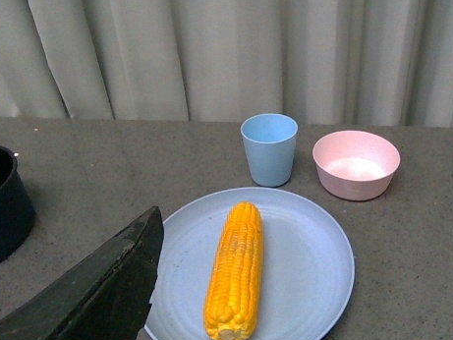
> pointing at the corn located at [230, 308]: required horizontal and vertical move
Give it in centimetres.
5.5 centimetres to the left; 23.3 centimetres down
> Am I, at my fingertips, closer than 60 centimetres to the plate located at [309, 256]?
Yes
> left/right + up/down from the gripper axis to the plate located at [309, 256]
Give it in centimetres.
1.9 centimetres to the right; 27.5 centimetres down
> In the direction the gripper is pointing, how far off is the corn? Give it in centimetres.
13.8 centimetres
